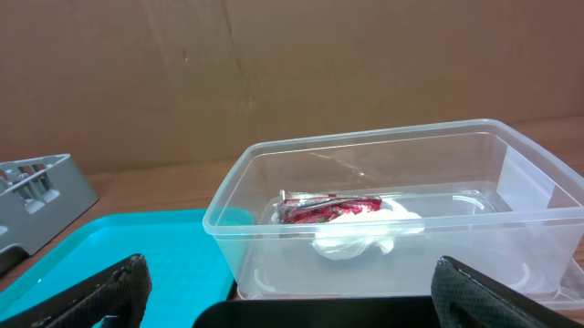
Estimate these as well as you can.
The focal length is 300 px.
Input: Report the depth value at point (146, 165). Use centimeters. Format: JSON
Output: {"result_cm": 70.2}
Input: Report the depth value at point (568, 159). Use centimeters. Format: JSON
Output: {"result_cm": 43.1}
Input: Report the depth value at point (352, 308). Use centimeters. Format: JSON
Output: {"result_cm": 24.4}
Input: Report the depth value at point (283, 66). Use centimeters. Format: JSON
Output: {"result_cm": 56.2}
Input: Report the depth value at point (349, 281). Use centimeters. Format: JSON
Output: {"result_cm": 27.6}
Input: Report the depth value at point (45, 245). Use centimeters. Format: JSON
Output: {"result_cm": 48.0}
